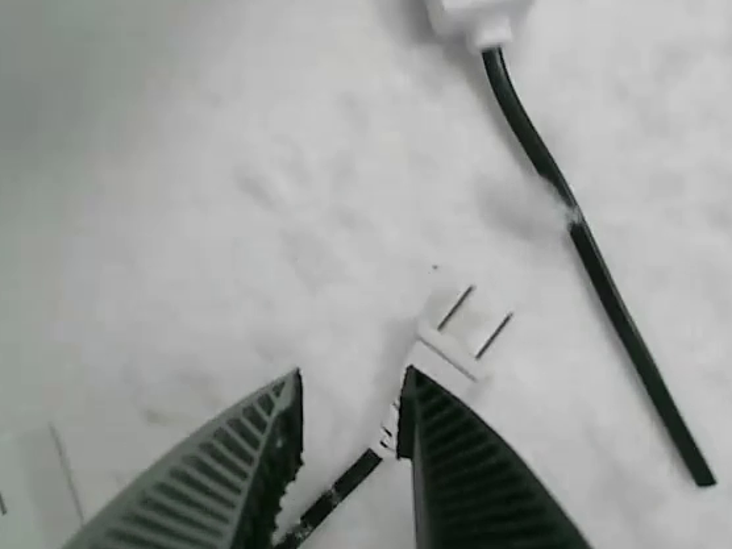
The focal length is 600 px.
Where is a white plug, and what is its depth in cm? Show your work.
Position in the image: (475, 1)
Edges: (427, 7), (528, 7)
Size in the image = 528 - 427 = 101 px
True size ≈ 2.5 cm
Distance from the camera = focal length × true size / size in the image = 600 × 2.5 / 101 = 14.9 cm
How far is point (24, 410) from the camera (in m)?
0.180
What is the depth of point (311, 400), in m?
0.166
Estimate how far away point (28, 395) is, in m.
0.179
